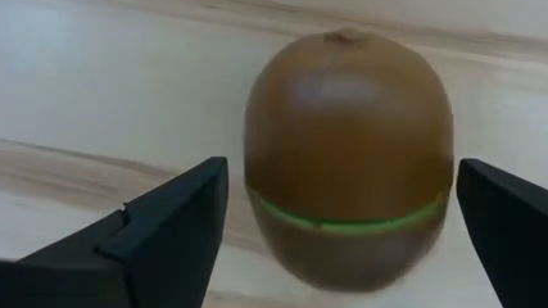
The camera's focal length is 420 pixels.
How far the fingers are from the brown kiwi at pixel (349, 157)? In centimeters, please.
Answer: roughly 1.0 cm
